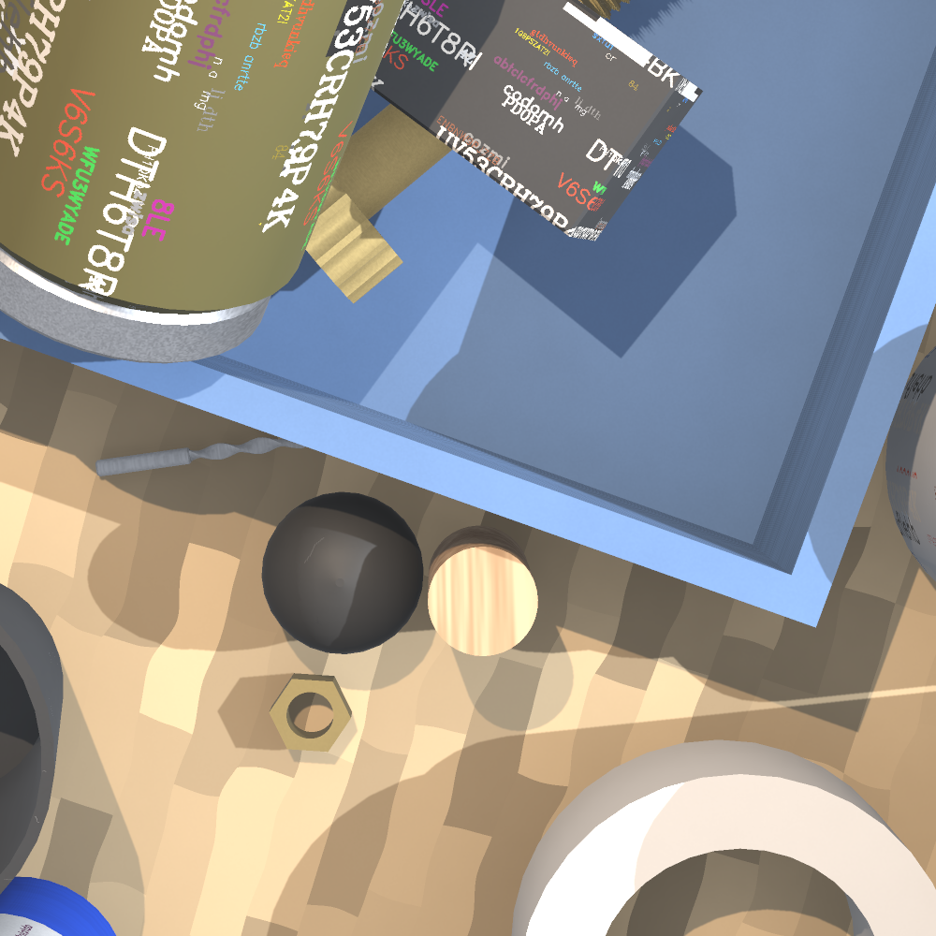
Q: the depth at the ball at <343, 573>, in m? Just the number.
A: 0.62
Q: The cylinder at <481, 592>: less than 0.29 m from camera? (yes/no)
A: no
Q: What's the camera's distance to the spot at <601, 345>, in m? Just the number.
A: 0.66
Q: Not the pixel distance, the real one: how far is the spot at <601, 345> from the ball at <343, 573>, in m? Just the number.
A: 0.10
